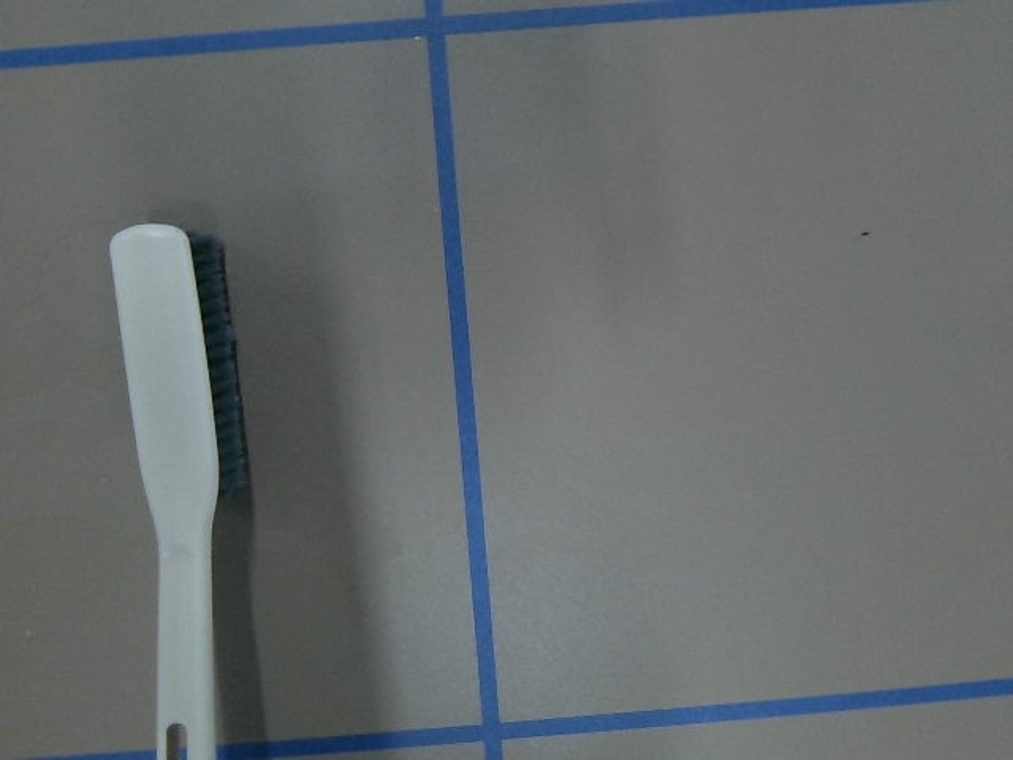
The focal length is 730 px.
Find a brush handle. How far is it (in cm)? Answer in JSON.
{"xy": [184, 566], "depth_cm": 35.1}
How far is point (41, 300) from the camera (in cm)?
40.3
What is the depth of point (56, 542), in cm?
40.9
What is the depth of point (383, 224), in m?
0.403
